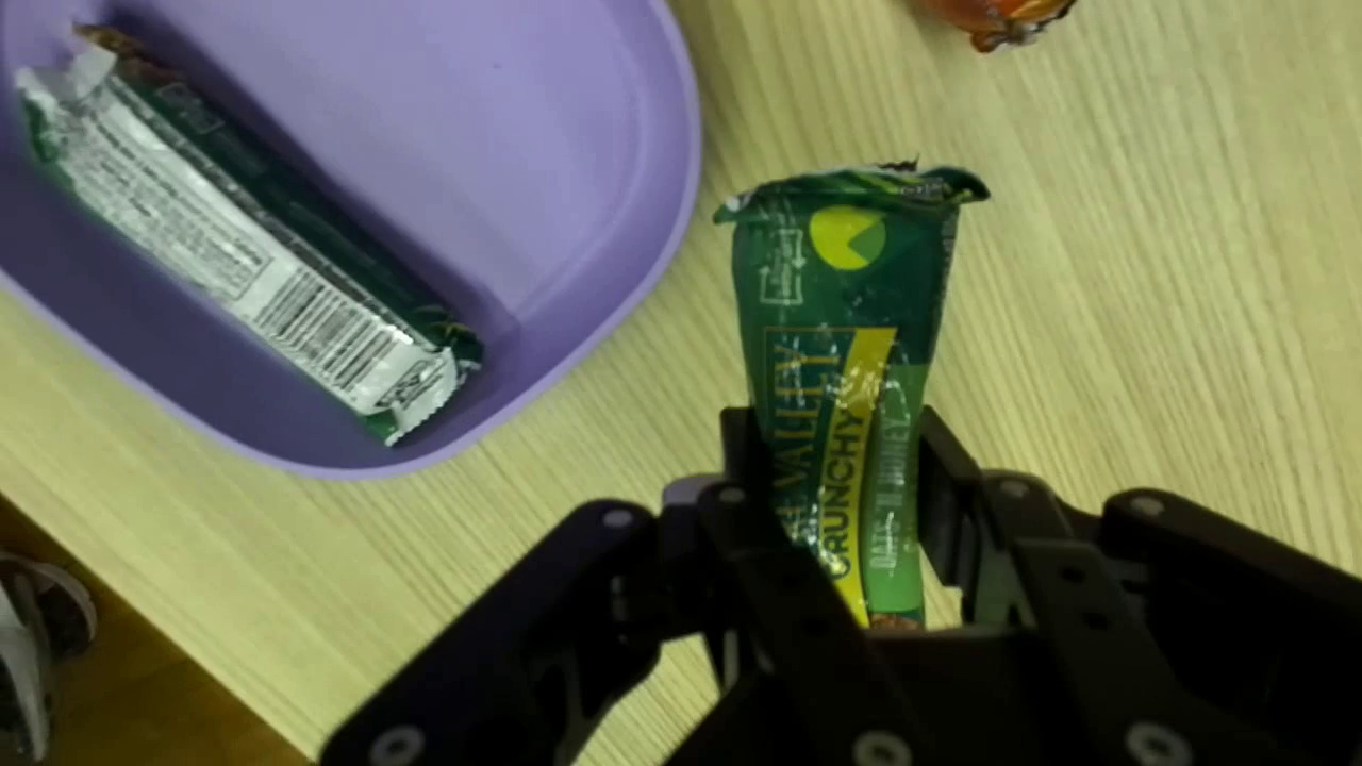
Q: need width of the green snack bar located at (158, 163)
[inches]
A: around 1.6in
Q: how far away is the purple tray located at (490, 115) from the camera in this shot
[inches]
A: around 8.5in
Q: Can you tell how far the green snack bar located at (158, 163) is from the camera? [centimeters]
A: around 19.6cm
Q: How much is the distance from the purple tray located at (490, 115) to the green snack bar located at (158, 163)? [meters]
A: around 0.083m
